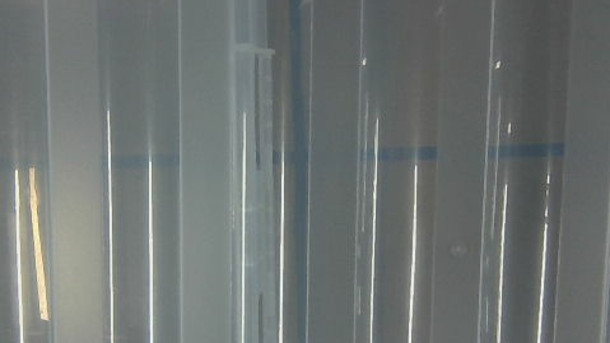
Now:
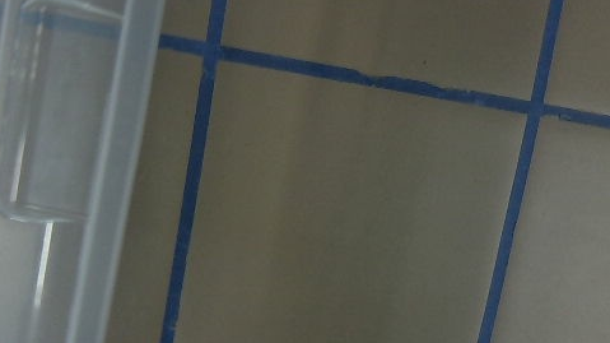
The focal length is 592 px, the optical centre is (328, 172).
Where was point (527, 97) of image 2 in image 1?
out of view
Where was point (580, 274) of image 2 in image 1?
out of view
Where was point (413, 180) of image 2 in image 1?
out of view
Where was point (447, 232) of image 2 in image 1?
out of view
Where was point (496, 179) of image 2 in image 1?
out of view
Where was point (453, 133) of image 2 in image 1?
out of view
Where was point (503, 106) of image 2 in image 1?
out of view
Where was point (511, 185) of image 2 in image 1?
out of view
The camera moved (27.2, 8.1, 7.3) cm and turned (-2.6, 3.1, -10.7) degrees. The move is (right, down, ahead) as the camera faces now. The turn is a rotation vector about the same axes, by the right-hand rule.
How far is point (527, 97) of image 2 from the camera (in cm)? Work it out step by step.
Match in image 1: out of view, so can't triangulate
Depth ~ 43.1 cm
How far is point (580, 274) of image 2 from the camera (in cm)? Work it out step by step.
Match in image 1: out of view, so can't triangulate
Depth ~ 45.7 cm
